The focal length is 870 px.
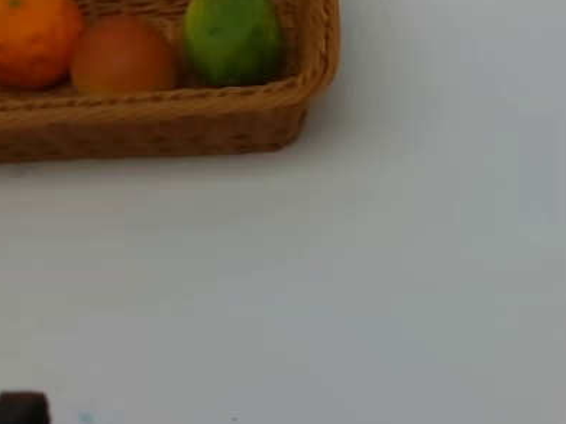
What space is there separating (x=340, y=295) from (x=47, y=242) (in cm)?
17.9

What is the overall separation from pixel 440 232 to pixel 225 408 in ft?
0.511

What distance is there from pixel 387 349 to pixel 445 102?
0.193 meters

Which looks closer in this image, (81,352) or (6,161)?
(81,352)

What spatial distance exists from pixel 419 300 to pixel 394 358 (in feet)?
0.125

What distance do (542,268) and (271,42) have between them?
0.702ft

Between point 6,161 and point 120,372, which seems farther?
point 6,161

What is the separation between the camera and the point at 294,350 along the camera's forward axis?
1.458 ft

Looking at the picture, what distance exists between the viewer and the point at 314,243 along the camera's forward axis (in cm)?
49.2

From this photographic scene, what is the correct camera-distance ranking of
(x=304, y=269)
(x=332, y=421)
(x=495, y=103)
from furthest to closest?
(x=495, y=103) > (x=304, y=269) > (x=332, y=421)

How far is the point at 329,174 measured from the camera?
0.529m

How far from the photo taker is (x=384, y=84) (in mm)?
580

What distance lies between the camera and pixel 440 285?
1.514 ft

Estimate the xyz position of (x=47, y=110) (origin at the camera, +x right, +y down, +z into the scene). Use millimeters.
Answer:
(-133, -57, 498)

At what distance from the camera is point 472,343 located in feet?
1.427

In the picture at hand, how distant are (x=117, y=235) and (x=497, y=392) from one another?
23.4 centimetres

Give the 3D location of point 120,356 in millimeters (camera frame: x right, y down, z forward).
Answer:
(-84, 75, 455)

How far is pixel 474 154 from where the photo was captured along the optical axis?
20.70 inches

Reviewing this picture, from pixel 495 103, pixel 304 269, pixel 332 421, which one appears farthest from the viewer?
pixel 495 103

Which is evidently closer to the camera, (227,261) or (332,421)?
(332,421)

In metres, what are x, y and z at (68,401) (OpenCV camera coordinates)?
(-0.107, 0.094, 0.441)

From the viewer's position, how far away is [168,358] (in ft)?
1.480

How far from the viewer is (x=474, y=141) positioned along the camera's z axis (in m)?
0.534
